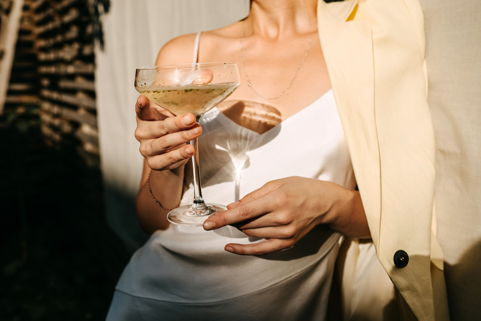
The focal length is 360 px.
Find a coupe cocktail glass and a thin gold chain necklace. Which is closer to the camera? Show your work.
Coupe cocktail glass: pixel (194, 101), depth ≈ 36.3 cm
Thin gold chain necklace: pixel (247, 75), depth ≈ 52.5 cm
Comparison: 36.3 < 52.5
Closer to the camera: coupe cocktail glass
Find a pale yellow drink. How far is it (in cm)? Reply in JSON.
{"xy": [188, 96], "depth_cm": 35.0}
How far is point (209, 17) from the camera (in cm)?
73.6
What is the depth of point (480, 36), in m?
0.406
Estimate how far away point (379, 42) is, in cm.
45.3
